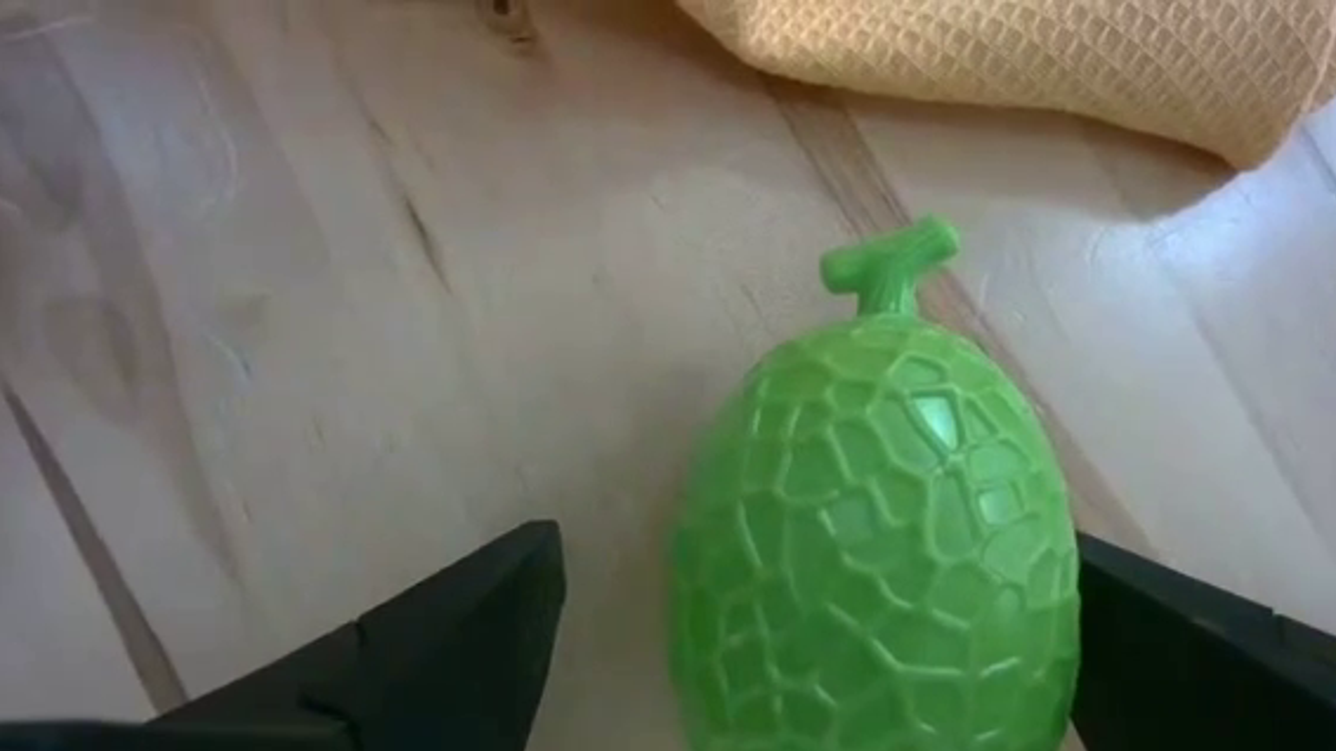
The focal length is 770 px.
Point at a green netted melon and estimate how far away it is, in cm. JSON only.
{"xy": [874, 589], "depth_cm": 7.4}
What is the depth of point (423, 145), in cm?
11.8
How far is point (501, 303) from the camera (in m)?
0.116
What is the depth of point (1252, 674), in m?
0.067
